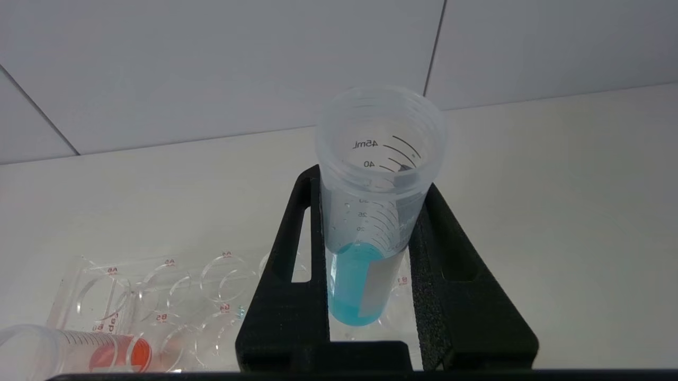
### What's the z-distance of the point at (531, 218) from the camera? (Unit: cm)
Roughly 34.0 centimeters.

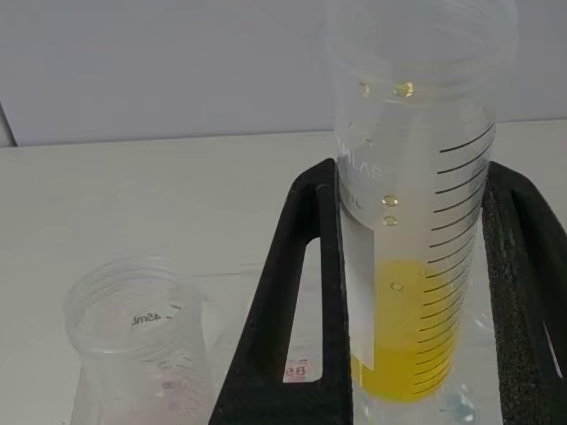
### What's the z-distance of the point at (321, 57) from the camera? (Unit: cm)
Roughly 37.7 centimeters.

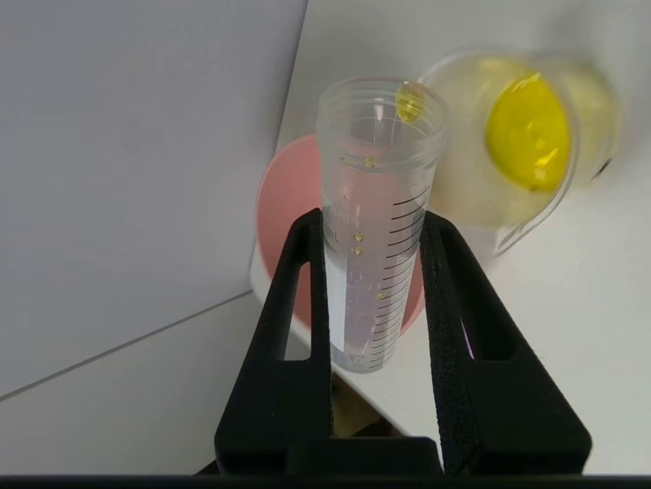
### What's the z-distance of the yellow tube at (377, 218) from the camera? (Unit: cm)
Roughly 11.1 centimeters.

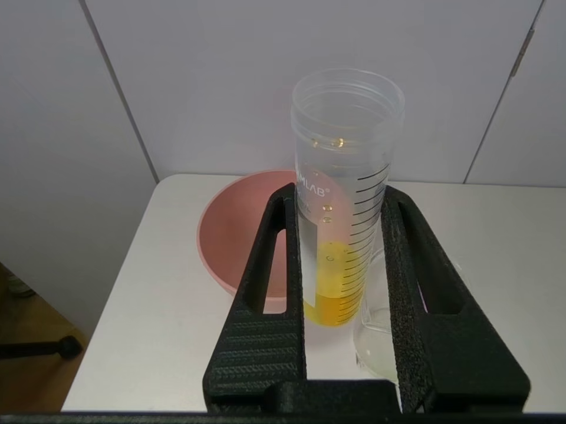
### What's the z-distance of the tube at (345, 194) from the camera? (Unit: cm)
Roughly 11.0 centimeters.

